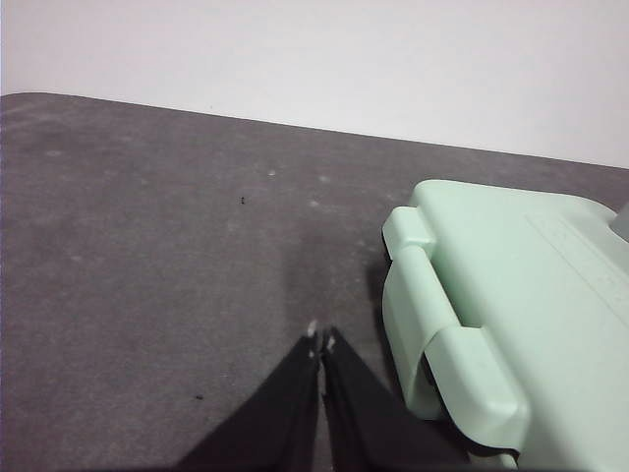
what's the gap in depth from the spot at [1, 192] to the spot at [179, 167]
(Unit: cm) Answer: 10.2
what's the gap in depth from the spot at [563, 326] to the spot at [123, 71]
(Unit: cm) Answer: 42.9
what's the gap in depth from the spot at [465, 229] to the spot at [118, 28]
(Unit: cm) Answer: 32.7
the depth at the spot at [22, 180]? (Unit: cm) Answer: 41.9
